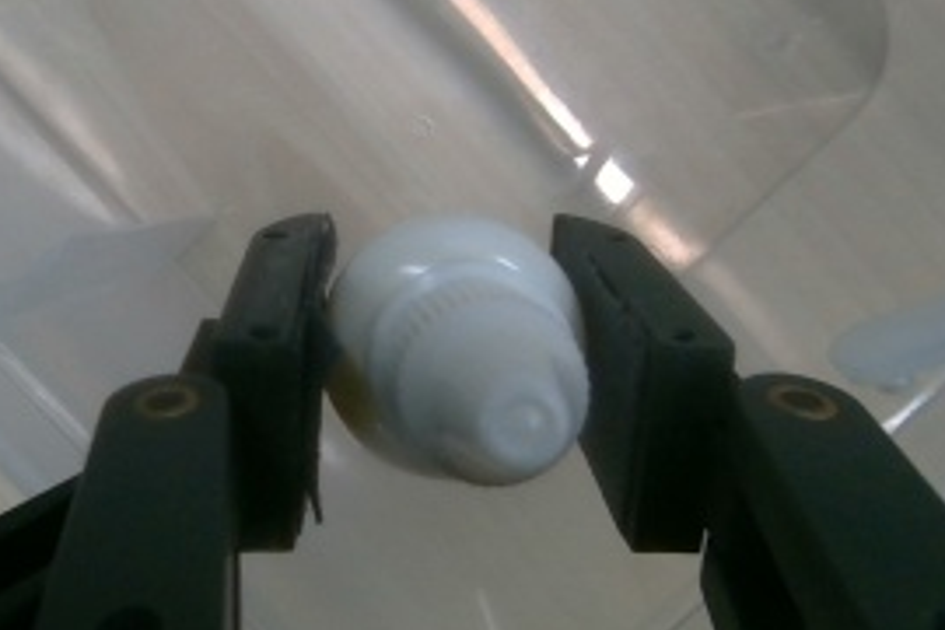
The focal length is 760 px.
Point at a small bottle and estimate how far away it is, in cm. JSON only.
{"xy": [460, 344], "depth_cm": 7.5}
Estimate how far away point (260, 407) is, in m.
0.075
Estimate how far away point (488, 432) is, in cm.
7.1
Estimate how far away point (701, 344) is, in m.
0.074
